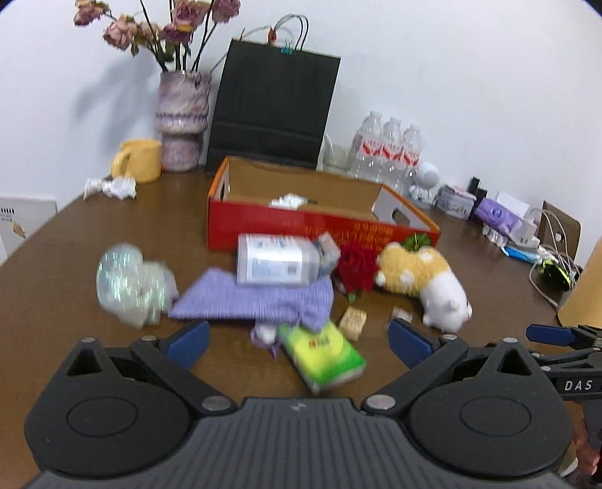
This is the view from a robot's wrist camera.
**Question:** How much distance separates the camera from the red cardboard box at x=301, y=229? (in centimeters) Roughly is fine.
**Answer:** About 35 cm.

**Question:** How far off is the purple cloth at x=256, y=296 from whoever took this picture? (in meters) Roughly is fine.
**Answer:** About 0.25 m.

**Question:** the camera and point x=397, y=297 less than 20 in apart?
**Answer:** Yep.

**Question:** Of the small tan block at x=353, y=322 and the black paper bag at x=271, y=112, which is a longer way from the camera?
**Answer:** The black paper bag.

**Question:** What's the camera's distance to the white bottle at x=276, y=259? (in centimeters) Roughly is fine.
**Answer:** About 28 cm.

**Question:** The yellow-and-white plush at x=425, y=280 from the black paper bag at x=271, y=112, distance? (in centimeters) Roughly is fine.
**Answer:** About 48 cm.

